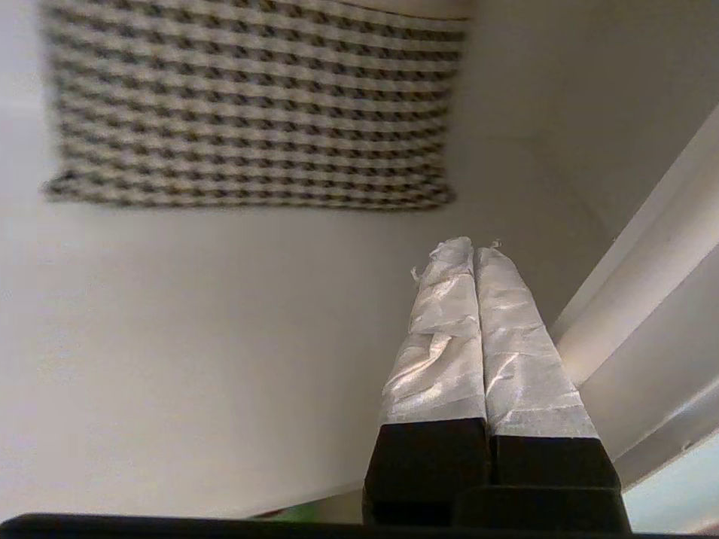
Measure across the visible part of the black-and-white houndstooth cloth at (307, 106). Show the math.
Physical span ≈ 45.4 cm
Endpoints: (52, 106), (449, 106)
Apparent span = 449 - 52 = 397 px
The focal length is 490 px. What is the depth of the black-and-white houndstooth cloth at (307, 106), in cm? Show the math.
Distance = focal length · physical span / apparent span = 490 · 45.4 / 397 = 56.0 cm
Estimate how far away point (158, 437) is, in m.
0.384
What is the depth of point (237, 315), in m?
0.490
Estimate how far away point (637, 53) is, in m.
0.683
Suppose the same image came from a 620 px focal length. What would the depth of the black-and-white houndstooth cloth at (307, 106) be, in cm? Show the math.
Distance = focal length · physical span / apparent span = 620 · 45.4 / 397 = 70.9 cm
